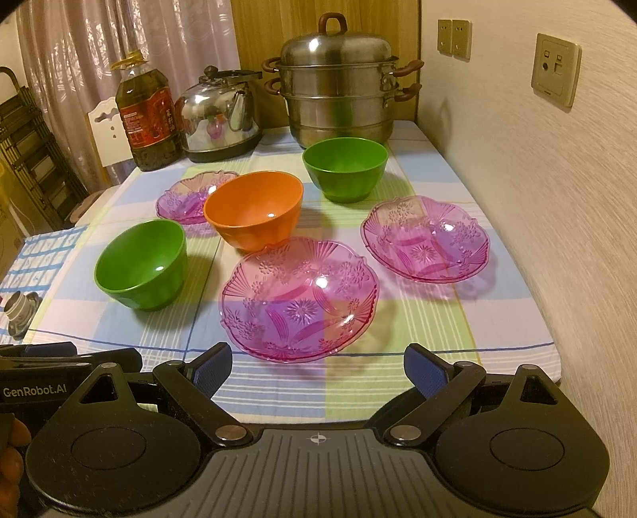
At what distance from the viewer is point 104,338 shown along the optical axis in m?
0.357

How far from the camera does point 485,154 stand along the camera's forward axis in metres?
0.456

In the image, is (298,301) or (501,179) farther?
(501,179)

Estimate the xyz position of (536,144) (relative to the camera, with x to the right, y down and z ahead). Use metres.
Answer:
(0.305, -0.181, 0.300)

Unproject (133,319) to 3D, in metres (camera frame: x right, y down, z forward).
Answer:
(-0.273, 0.065, 0.380)

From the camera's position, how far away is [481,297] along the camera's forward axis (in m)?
0.356

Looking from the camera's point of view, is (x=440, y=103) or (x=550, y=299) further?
(x=440, y=103)

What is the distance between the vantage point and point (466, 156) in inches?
21.10

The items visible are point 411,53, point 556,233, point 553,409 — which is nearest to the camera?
point 553,409

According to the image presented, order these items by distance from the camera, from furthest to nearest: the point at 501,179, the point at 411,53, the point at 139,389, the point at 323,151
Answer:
the point at 411,53
the point at 323,151
the point at 501,179
the point at 139,389

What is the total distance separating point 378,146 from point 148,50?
1.701 m

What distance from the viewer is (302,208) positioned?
0.522m

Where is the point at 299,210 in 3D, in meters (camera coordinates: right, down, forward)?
(-0.026, -0.092, 0.416)

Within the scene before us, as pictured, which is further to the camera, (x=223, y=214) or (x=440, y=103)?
(x=440, y=103)

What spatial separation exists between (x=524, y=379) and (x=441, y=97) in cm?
74.8

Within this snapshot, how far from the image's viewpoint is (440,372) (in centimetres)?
9.6

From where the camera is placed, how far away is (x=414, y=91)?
525 mm

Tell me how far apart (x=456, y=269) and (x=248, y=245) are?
0.293m

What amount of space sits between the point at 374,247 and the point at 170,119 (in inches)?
26.70

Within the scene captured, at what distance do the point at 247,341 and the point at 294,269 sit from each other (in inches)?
5.17

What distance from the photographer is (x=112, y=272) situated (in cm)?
37.5

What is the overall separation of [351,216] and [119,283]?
394mm

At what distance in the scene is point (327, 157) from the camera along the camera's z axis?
0.549 m
